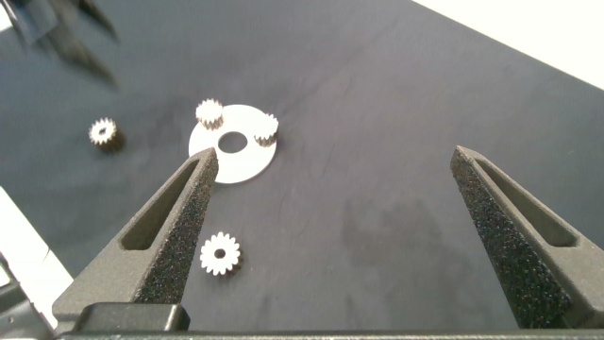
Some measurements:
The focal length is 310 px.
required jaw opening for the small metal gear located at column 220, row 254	50 mm.
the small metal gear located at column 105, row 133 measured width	42 mm.
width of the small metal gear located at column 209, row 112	41 mm.
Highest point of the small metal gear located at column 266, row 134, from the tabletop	37 mm.
